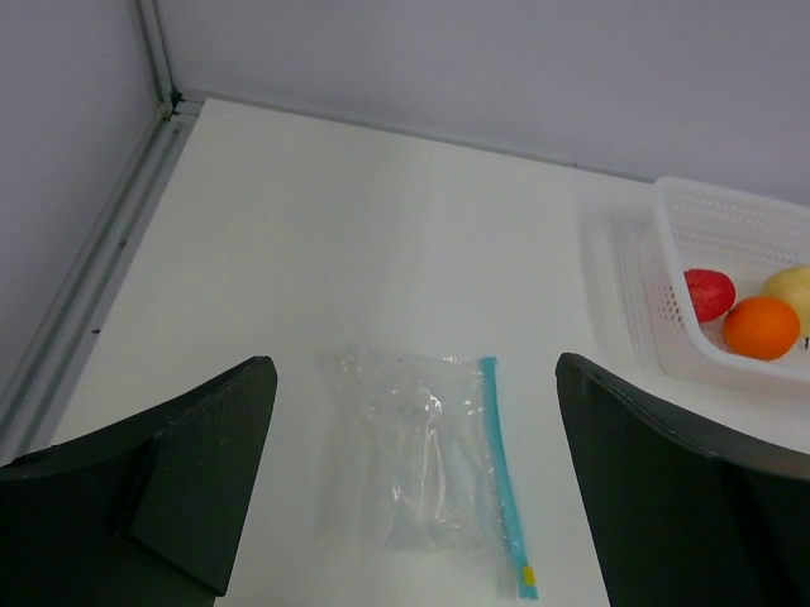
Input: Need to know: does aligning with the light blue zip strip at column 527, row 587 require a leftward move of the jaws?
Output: no
